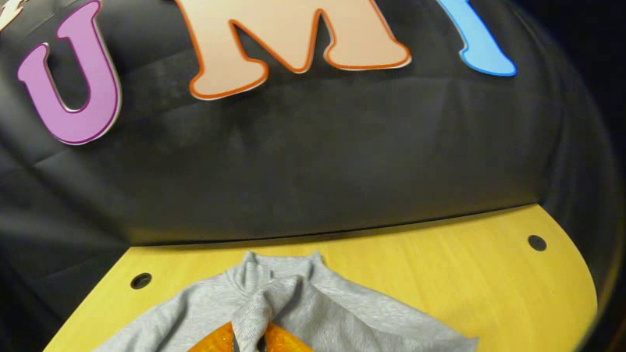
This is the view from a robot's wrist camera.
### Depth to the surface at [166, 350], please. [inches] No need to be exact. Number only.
9

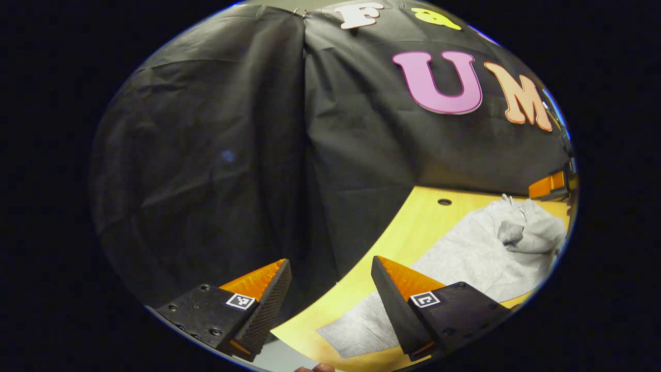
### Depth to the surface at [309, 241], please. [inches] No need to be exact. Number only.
25

